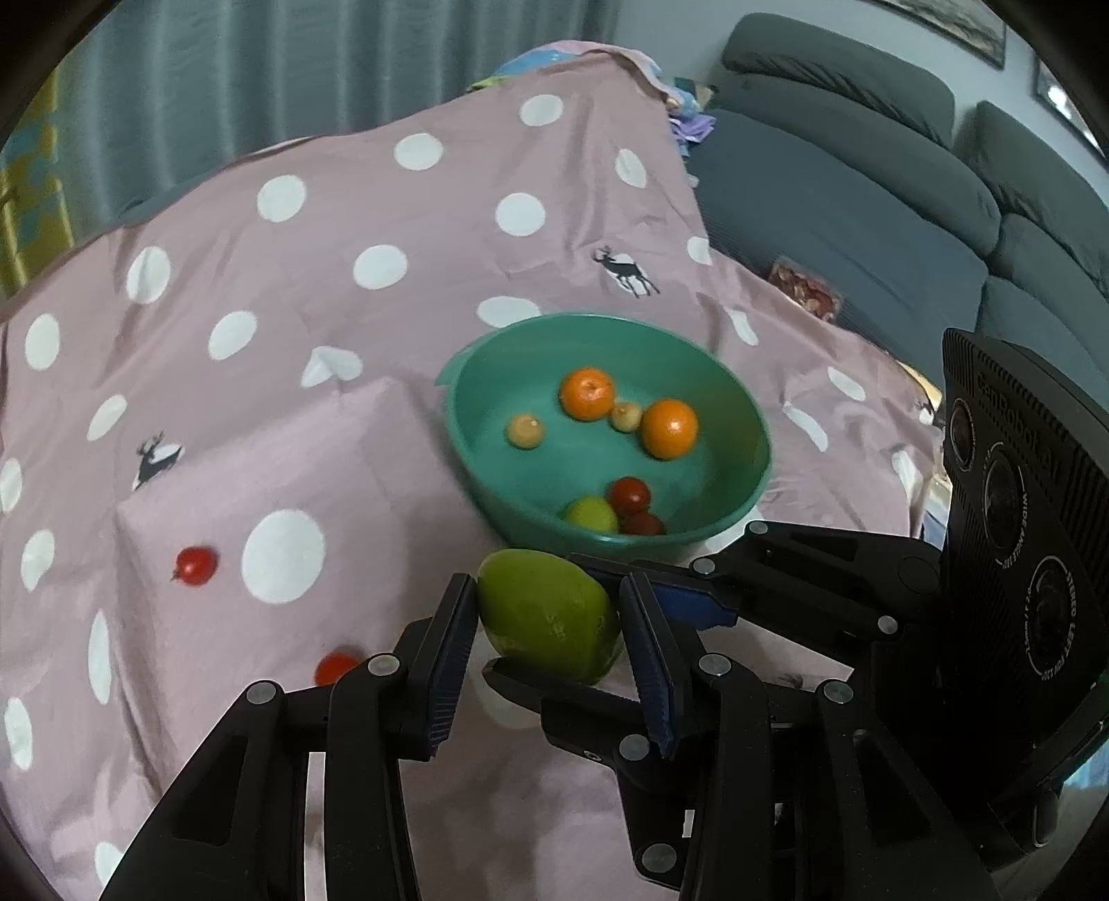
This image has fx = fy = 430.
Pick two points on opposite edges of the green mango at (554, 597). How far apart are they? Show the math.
Real size ≈ 3.2 cm
Endpoints: (527, 665), (570, 561)
Apparent size = √((570 − 527)² + (665 − 561)²) = 113 px
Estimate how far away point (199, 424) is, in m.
0.306
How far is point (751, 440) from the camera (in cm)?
26.8
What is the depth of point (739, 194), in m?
0.578
